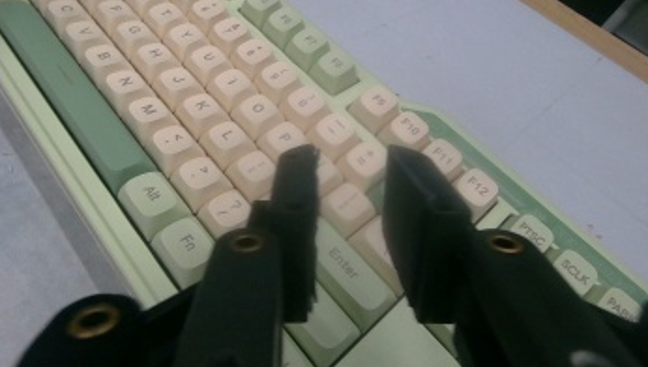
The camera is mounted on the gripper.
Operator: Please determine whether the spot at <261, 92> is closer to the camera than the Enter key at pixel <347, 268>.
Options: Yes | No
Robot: No
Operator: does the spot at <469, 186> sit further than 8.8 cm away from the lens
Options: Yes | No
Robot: Yes
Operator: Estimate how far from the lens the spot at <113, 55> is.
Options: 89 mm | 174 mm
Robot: 174 mm
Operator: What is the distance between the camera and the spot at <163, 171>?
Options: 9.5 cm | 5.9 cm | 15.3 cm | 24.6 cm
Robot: 15.3 cm
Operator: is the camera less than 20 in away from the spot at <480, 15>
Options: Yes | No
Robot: Yes
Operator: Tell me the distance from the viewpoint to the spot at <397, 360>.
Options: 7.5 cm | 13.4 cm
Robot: 13.4 cm
